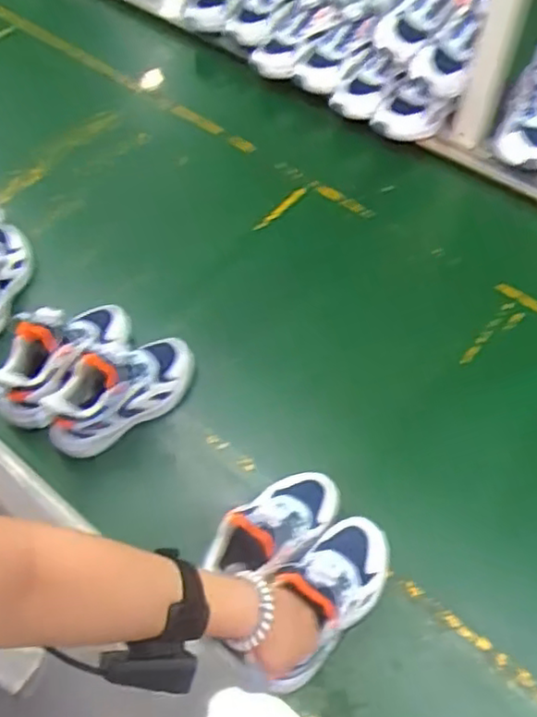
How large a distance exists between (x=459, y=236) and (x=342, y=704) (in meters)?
0.669

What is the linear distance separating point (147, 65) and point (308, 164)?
1.455 ft

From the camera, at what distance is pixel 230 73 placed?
118.2 centimetres

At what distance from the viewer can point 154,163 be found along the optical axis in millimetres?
1092

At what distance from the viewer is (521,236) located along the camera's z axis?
3.247 ft

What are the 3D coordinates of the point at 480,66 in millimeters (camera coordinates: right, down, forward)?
(309, -427, 967)

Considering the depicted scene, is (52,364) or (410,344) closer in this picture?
(52,364)

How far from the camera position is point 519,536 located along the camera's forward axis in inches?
30.29

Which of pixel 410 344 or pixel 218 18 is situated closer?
pixel 410 344

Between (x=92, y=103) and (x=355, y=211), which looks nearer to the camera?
(x=355, y=211)

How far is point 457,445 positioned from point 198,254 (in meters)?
0.461

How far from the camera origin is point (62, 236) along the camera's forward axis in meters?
1.005

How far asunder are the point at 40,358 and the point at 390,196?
60.7 cm

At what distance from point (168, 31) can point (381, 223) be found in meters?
0.616

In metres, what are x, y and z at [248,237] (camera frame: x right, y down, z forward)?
(-0.031, -0.183, 0.999)

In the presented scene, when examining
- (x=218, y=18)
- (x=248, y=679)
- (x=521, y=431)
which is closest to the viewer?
(x=248, y=679)

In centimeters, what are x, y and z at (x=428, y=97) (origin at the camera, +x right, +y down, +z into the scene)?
(24.6, -40.0, 101.5)

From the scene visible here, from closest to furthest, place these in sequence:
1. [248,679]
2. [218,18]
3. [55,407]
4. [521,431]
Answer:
1. [248,679]
2. [55,407]
3. [521,431]
4. [218,18]

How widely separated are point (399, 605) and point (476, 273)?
490 mm

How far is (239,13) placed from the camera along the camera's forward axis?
46.90 inches

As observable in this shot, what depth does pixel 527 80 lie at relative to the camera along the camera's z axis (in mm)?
1011

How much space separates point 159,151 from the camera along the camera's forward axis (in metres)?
1.098

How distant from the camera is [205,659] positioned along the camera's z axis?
648mm
